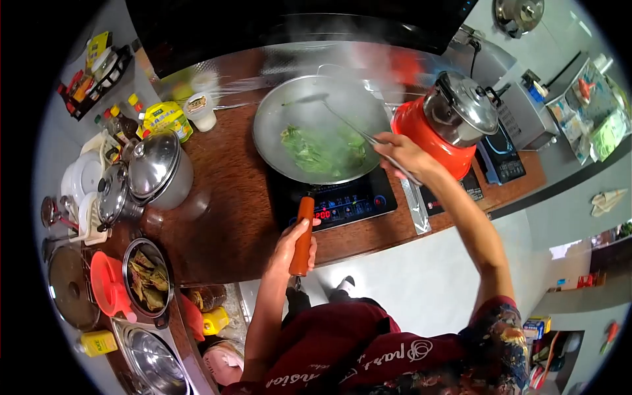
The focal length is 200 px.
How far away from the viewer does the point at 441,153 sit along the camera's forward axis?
24.85 inches

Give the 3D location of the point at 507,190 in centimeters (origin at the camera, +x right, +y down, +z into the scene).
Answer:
(85.3, -5.0, 78.3)

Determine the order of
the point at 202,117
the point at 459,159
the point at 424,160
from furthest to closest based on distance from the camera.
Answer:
the point at 459,159, the point at 202,117, the point at 424,160

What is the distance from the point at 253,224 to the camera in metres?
0.501

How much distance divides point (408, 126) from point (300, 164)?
15.98 inches

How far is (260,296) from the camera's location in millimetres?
306

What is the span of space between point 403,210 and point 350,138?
0.867 ft

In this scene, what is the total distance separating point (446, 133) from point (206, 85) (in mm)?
845

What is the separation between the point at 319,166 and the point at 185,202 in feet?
1.409

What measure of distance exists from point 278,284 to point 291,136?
15.12 inches

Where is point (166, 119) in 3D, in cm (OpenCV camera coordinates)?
(-56.0, -25.9, 42.8)

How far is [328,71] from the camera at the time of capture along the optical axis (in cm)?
65.8

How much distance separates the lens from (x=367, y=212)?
0.533 meters

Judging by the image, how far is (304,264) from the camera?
333 millimetres

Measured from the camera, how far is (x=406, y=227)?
0.582 meters

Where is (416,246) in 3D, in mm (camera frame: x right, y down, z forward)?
(580, 358, 1461)

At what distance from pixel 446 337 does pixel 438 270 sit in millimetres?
1414

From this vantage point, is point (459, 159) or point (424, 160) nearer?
point (424, 160)

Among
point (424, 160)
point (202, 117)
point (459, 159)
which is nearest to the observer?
point (424, 160)

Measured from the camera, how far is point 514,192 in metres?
0.808

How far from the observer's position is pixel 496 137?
2.480ft

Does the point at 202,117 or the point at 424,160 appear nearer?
the point at 424,160
